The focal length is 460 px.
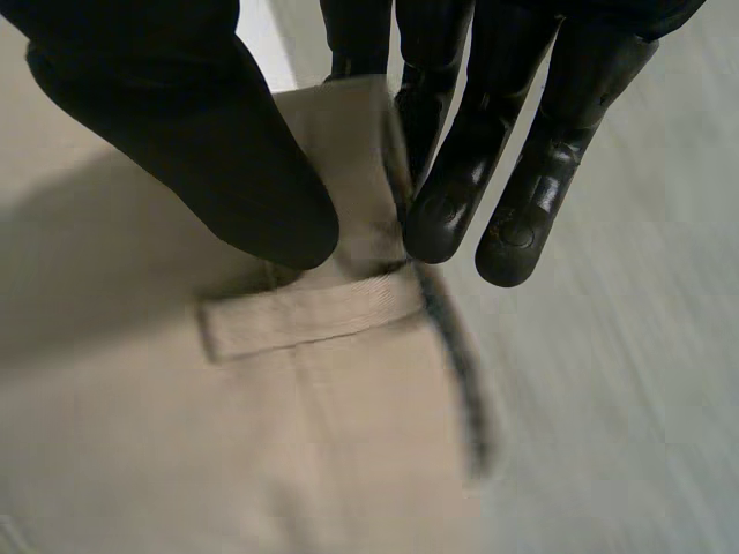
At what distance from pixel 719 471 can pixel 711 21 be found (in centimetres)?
52.9

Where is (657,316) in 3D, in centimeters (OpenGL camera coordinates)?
(35.6, -5.3, -55.0)

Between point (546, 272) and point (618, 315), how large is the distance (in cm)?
10.0

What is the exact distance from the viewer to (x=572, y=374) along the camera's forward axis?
0.584 meters

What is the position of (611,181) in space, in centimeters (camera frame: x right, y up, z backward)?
(31.1, 11.6, -57.2)

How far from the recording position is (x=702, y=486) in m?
0.527

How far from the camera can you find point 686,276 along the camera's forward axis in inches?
21.24

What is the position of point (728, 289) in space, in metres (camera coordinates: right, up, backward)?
(0.422, -0.019, -0.524)

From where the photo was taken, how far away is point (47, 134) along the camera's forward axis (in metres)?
0.371

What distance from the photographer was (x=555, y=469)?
23.15 inches

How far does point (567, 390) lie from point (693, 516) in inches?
7.51

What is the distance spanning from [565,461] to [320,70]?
26.60 inches

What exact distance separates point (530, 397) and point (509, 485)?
0.406ft

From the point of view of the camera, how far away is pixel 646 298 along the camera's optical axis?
0.554m

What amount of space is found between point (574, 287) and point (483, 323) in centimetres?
12.6

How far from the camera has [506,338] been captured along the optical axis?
61.6cm

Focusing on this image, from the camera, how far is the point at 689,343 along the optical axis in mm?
536

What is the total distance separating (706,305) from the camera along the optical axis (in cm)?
53.1
